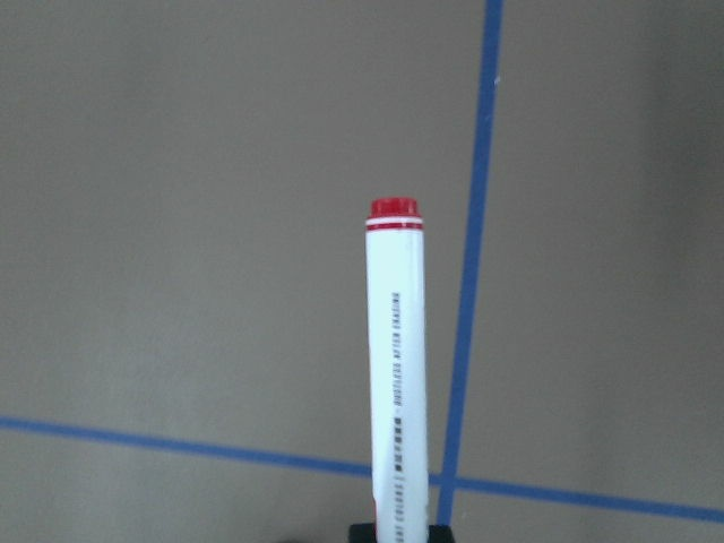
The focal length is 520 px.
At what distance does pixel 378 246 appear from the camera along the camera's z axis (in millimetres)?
123

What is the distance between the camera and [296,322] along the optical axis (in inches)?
14.10

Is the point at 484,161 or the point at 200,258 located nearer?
the point at 484,161

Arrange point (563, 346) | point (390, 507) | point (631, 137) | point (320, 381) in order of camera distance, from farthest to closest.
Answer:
point (320, 381) → point (563, 346) → point (631, 137) → point (390, 507)

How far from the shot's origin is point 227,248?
13.92 inches

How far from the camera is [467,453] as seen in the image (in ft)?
1.188

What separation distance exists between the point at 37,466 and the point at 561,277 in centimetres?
41.1

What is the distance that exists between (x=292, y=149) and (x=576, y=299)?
205mm

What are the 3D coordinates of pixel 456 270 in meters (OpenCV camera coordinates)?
(0.061, -0.002, 0.340)

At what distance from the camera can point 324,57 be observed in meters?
0.323

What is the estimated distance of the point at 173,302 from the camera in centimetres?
36.5

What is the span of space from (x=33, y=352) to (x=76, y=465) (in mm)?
93

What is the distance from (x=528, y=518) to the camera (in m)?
0.366

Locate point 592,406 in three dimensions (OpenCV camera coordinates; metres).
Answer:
(0.152, 0.088, 0.346)

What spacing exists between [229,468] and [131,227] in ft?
0.612

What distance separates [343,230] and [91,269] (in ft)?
0.593

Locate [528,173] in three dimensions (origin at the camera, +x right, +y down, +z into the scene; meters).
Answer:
(0.103, -0.062, 0.324)

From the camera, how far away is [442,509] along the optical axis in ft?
1.222

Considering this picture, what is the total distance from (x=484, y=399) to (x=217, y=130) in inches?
9.85

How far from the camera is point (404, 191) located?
334mm

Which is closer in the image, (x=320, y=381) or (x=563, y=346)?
(x=563, y=346)

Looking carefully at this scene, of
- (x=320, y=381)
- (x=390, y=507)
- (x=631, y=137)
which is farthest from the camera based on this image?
(x=320, y=381)
